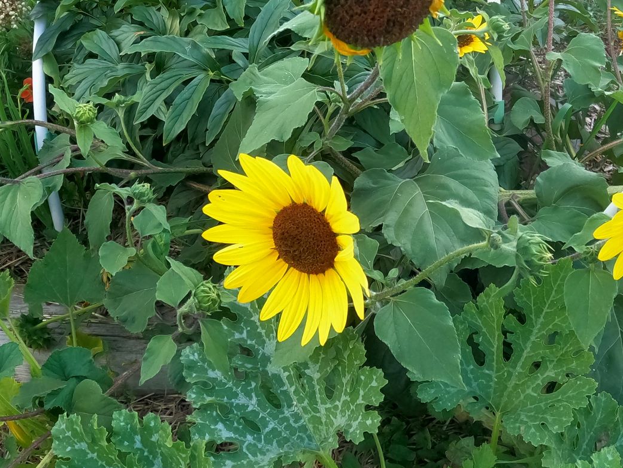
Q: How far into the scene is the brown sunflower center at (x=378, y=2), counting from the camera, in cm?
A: 77.2 centimetres
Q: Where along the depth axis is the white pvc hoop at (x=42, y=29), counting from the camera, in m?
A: 1.542 metres
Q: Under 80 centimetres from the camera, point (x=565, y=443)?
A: no
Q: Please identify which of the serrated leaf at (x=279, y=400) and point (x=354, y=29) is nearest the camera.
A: point (x=354, y=29)
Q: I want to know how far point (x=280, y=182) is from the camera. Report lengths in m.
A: 0.917 metres
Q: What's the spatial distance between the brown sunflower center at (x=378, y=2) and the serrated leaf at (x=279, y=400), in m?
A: 0.606 metres
